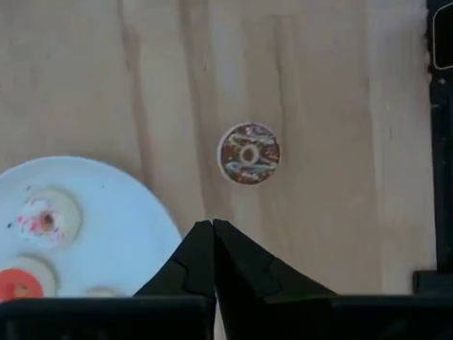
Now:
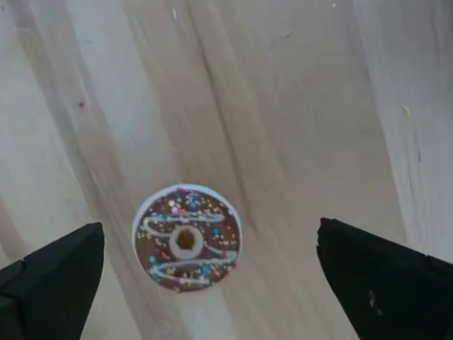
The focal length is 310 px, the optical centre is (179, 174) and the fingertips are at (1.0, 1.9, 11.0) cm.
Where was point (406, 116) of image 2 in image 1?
[385, 110]
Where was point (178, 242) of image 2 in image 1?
[243, 154]
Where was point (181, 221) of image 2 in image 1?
[250, 140]
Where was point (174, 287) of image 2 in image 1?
[237, 178]
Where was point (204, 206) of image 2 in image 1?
[264, 134]
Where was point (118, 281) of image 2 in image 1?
[198, 166]
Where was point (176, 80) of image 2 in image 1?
[260, 65]
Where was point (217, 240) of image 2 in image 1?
[268, 154]
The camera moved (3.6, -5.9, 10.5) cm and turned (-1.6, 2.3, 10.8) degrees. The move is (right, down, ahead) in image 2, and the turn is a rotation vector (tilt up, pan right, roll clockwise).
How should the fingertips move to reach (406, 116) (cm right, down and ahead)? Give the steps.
Same point in image 1: (385, 110)
Lens distortion: small
Without the rotation = (385, 110) rotated by (1.6, -2.3, -10.8) degrees = (353, 67)
Parallax in x = 353 - 406 = -53 px
Pixels from centre = 353 - 179 = 174 px
Depth = (focal length × move right - pixels from centre × move ahead) / parallax = (310 × 3.6 - 174 × 10.5) / (-53) = (1116 - 1827) / (-53) = -711 / (-53) = 13.4 cm
Right of the camera ≈ 10.0 cm
Down from the camera ≈ -2.5 cm
Offset = (right, down, depth) - fingertips = (10.0, -2.5, 13.4) - (1.0, 1.9, 11.0) = (9.0, -4.4, 2.4) cm
Would the fingertips close on that exact spot? no
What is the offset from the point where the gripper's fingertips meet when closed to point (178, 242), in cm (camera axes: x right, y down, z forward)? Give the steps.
Same point in image 1: (243, 154)
Lens distortion: small
Without the rotation = (243, 154) rotated by (1.6, -2.3, -10.8) degrees = (225, 135)
Parallax in y = 135 - 242 = -107 px
Pixels from centre = 135 - 174 = -39 px
Depth = (focal length × move down - pixels from centre × move ahead) / parallax = (310 × (-5.9) - (-39) × 10.5) / (-107) = (-1829 - (-409.5)) / (-107) = -1419.5 / (-107) = 13.3 cm
Right of the camera = (x - centre x) × depth / focal length = (178 - 179) × 13.3 / 310 = 0.0 cm
Down from the camera = (y - centre y) × depth / focal length = (242 - 174) × 13.3 / 310 = 2.9 cm
Offset = (right, down, depth) - fingertips = (0.0, 2.9, 13.3) - (1.0, 1.9, 11.0) = (-1.0, 1.0, 2.3) cm
Would the fingertips close on that exact spot? no
